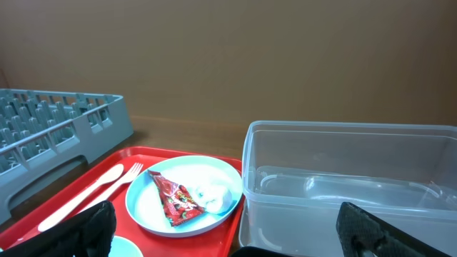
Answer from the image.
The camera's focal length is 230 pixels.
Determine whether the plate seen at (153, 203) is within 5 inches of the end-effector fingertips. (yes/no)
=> no
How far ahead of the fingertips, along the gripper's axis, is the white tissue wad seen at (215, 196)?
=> 8.3 inches
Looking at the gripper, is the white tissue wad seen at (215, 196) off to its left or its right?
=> left
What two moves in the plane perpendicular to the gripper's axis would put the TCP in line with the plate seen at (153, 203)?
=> 4.5 inches left / 7.3 inches down
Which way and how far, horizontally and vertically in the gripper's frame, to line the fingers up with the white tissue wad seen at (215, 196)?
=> 0.7 inches left / 6.9 inches down
